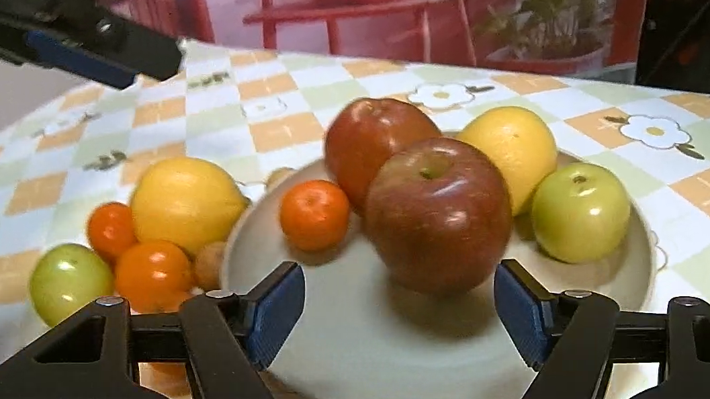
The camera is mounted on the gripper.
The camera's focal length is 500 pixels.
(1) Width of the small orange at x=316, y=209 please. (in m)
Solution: 0.035
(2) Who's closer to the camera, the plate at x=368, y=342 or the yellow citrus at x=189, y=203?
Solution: plate
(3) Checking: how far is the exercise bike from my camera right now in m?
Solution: 1.088
